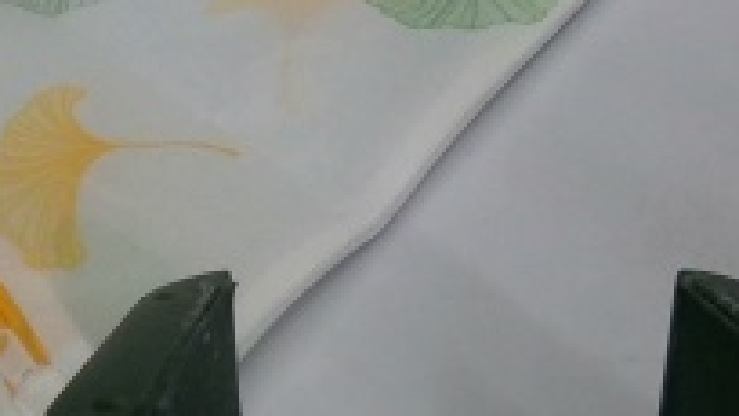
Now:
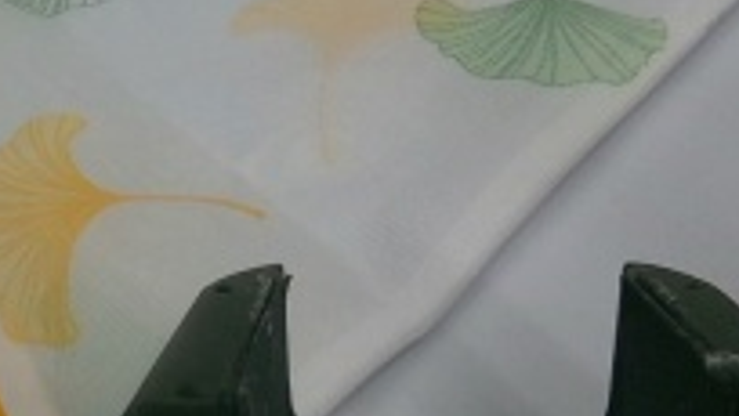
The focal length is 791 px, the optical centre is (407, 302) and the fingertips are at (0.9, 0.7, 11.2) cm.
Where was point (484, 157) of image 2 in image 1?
[419, 92]
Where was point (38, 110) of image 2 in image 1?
[44, 85]
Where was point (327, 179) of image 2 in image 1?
[289, 121]
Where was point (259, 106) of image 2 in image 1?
[230, 69]
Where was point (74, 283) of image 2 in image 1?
[81, 216]
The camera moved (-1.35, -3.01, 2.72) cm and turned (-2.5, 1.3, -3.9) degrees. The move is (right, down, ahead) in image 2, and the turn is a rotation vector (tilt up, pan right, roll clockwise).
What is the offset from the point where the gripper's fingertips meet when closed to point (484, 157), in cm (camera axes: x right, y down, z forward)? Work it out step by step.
Same point in image 1: (419, 92)
Lens distortion: small
Without the rotation = (419, 92) rotated by (2.5, -1.3, 3.9) degrees = (417, 55)
Disparity in y = 55 - 157 = -102 px
Pixels from centre = 55 - 302 = -247 px
Depth = (focal length × move down - pixels from centre × move ahead) / disparity = (791 × (-3.01) - (-247) × 2.72) / (-102) = (-2380.91 - (-671.84)) / (-102) = -1709.07 / (-102) = 16.8 cm
Right of the camera = (x - centre x) × depth / focal length = (484 - 407) × 16.8 / 791 = 1.6 cm
Down from the camera = (y - centre y) × depth / focal length = (157 - 302) × 16.8 / 791 = -3.1 cm
Offset = (right, down, depth) - fingertips = (1.6, -3.1, 16.8) - (0.9, 0.7, 11.2) = (0.7, -3.8, 5.6) cm
Between the fingers? no
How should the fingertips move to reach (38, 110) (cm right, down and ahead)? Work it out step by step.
Same point in image 1: (44, 85)
Lens distortion: small
Without the rotation = (44, 85) rotated by (2.5, -1.3, 3.9) degrees = (34, 19)
Disparity in y = 19 - 110 = -91 px
Pixels from centre = 19 - 302 = -283 px
Depth = (focal length × move down - pixels from centre × move ahead) / disparity = (791 × (-3.01) - (-283) × 2.72) / (-91) = (-2380.91 - (-769.76)) / (-91) = -1611.15 / (-91) = 17.7 cm
Right of the camera = (x - centre x) × depth / focal length = (38 - 407) × 17.7 / 791 = -8.3 cm
Down from the camera = (y - centre y) × depth / focal length = (110 - 302) × 17.7 / 791 = -4.3 cm
Offset = (right, down, depth) - fingertips = (-8.3, -4.3, 17.7) - (0.9, 0.7, 11.2) = (-9.2, -5.0, 6.5) cm
Between the fingers? no
